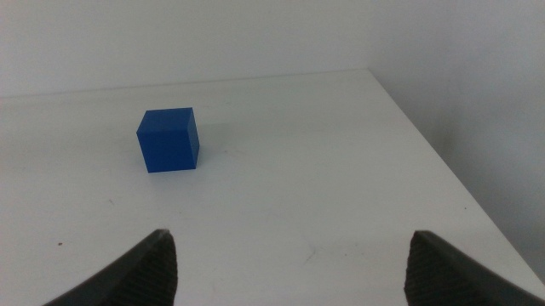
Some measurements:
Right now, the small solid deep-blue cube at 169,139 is 11.7in from the gripper tips.
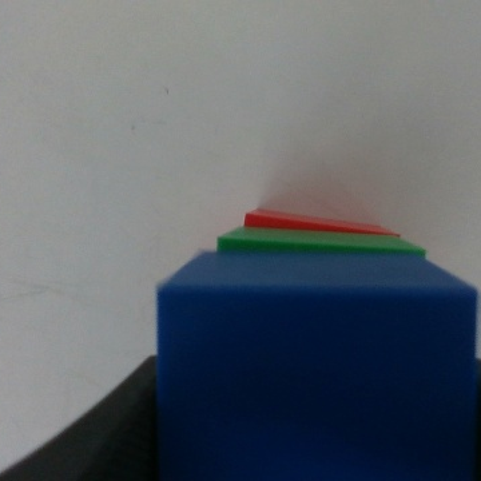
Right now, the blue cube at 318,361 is 0.9in from the gripper tips.
